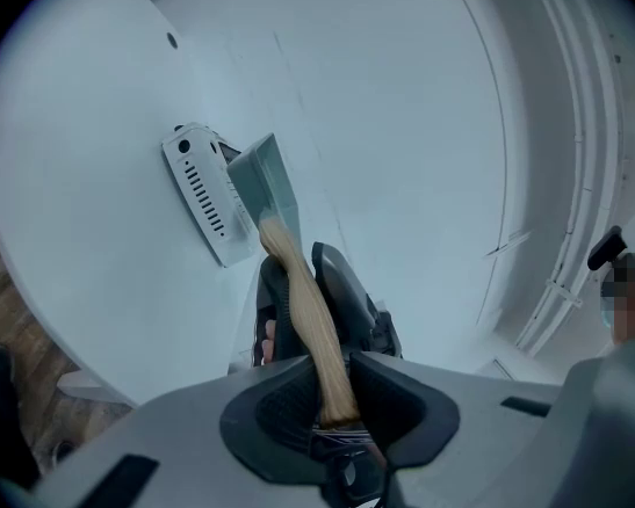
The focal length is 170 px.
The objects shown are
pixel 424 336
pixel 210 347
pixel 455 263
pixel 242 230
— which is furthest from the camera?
pixel 424 336

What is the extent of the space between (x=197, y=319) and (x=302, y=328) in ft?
0.714

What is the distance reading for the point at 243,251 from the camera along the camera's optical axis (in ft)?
1.066

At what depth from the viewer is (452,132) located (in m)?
0.571

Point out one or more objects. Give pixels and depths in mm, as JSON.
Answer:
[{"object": "wooden handle", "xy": [308, 321], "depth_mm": 102}]

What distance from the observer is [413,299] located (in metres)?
0.903

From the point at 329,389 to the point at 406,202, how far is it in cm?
76.4

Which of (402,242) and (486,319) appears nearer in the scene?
(402,242)

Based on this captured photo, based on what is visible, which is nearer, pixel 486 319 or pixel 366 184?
pixel 366 184

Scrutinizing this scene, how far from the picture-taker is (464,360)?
53.82 inches

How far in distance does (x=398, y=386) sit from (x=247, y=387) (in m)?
0.065

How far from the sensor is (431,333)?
1.076 metres

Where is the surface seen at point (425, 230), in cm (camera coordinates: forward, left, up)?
(74.1, -50.7, 12.1)

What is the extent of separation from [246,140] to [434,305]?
1298 millimetres

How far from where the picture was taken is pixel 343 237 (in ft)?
2.318

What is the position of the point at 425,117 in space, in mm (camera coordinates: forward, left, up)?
(545, -421, 568)

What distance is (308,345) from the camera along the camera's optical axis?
0.097m

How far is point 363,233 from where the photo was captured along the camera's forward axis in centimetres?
71.2
